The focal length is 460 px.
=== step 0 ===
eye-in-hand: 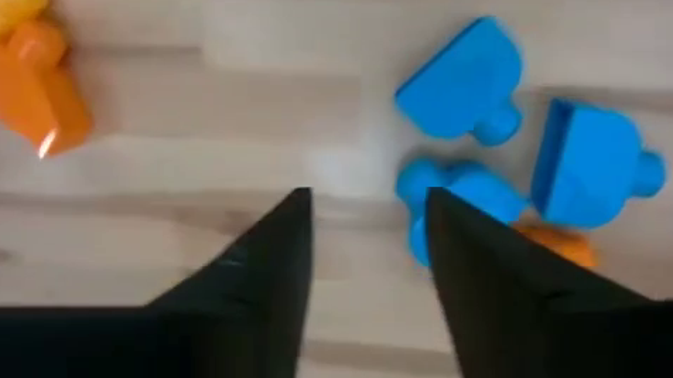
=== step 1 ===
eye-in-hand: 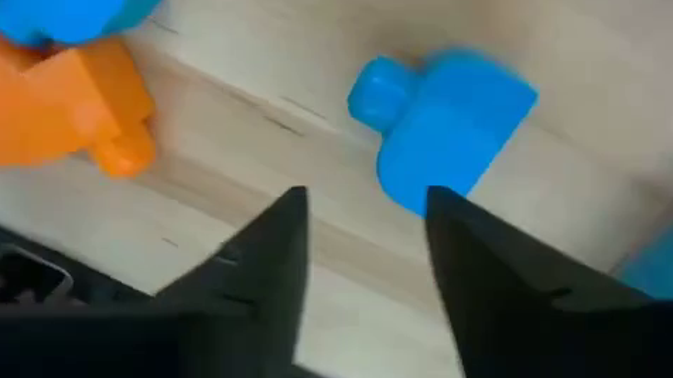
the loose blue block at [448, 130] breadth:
5.8 centimetres
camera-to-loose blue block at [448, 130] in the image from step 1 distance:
16.7 centimetres
